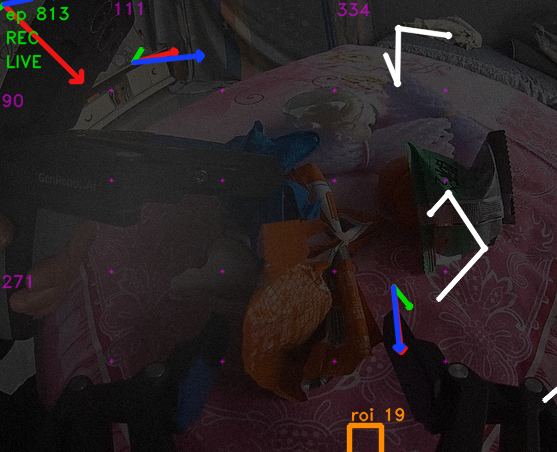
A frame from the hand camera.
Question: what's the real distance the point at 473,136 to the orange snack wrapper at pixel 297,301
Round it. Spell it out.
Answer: twenty-one centimetres

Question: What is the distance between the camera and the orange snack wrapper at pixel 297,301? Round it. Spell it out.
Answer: ten centimetres

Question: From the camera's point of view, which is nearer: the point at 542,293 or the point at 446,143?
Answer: the point at 542,293

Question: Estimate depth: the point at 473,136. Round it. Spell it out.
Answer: nineteen centimetres

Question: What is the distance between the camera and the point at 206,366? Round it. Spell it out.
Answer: nine centimetres

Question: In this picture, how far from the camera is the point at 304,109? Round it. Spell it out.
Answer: seventeen centimetres

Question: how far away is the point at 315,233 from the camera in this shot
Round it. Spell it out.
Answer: twelve centimetres

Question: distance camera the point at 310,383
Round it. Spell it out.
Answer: twelve centimetres

